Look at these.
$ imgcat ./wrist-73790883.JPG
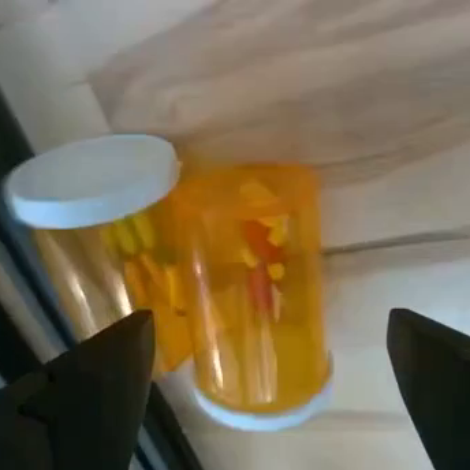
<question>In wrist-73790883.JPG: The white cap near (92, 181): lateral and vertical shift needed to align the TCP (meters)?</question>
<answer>Left by 0.050 meters; up by 0.032 meters</answer>
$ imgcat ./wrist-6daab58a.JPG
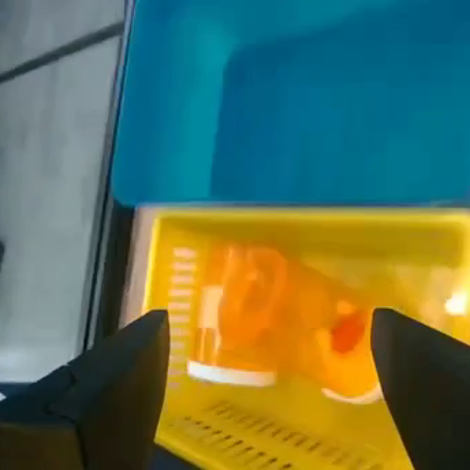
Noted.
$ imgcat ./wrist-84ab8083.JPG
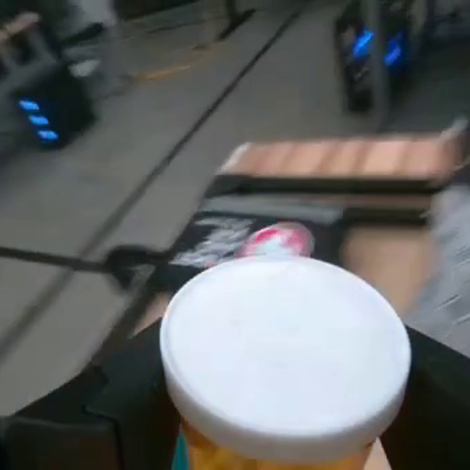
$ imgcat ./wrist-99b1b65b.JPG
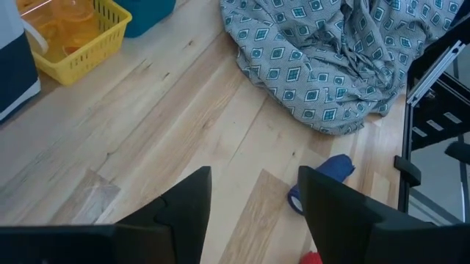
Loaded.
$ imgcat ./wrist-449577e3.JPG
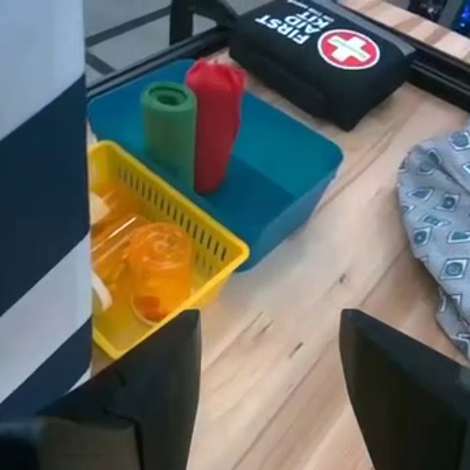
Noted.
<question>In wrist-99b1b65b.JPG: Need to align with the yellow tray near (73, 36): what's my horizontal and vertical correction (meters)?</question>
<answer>Left by 0.211 meters; up by 0.070 meters</answer>
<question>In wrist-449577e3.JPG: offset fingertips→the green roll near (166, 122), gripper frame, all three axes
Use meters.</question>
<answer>Left by 0.060 meters; up by 0.034 meters; forward by 0.225 meters</answer>
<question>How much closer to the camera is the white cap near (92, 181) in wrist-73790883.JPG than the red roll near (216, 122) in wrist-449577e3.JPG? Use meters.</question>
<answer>0.220 meters</answer>
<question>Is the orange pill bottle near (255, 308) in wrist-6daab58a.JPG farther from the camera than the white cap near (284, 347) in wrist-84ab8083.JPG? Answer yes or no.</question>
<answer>Yes</answer>
